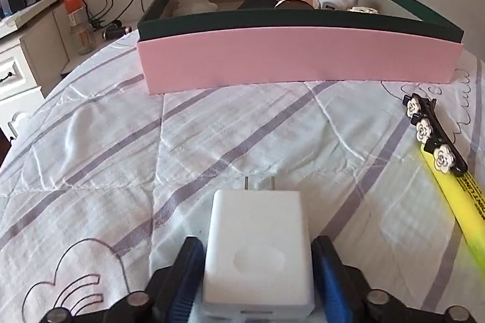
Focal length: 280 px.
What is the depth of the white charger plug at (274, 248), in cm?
10.4
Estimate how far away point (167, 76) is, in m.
0.20
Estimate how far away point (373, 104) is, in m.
0.19
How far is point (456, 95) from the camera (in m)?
0.21
